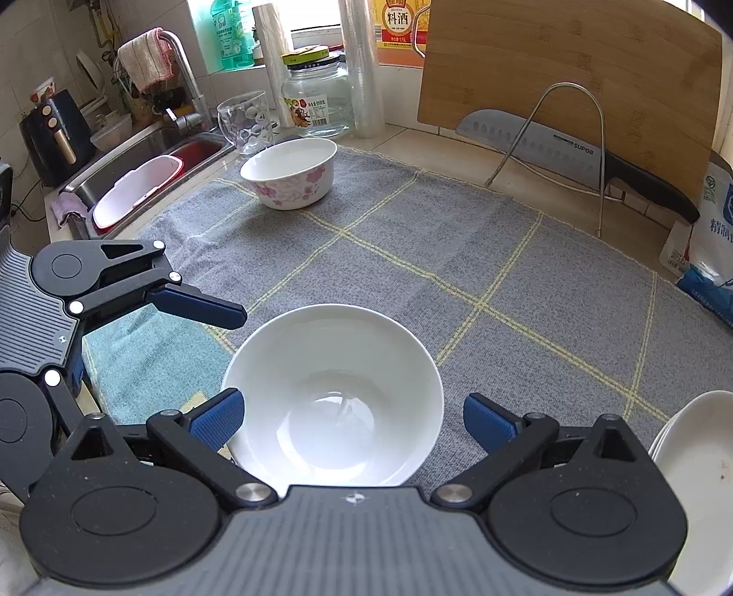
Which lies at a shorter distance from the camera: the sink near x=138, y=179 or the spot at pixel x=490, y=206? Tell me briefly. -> The spot at pixel x=490, y=206.
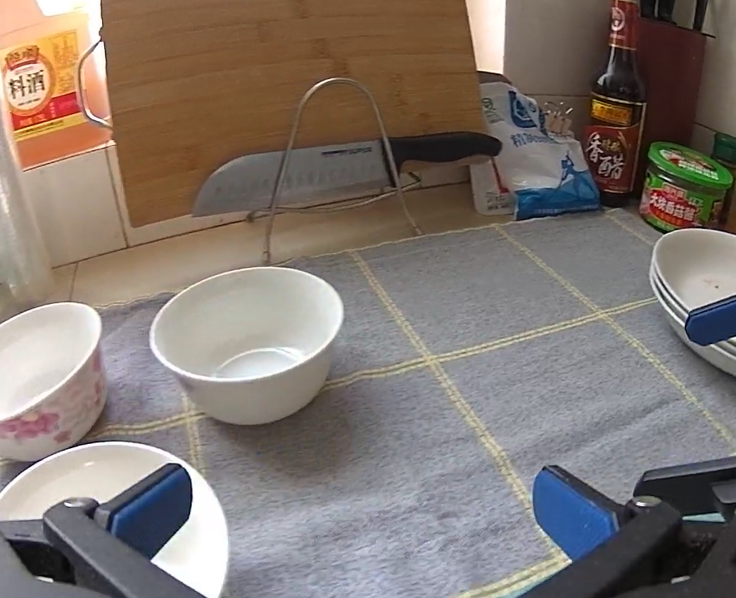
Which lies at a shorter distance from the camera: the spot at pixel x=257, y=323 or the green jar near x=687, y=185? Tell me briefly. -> The spot at pixel x=257, y=323.
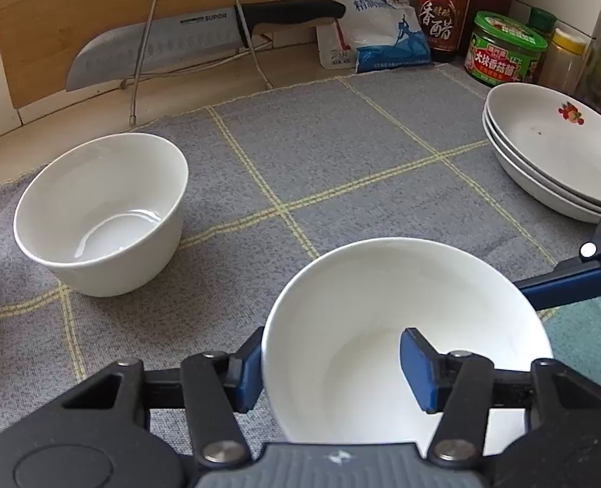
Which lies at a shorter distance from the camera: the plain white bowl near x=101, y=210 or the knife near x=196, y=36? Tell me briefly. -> The plain white bowl.
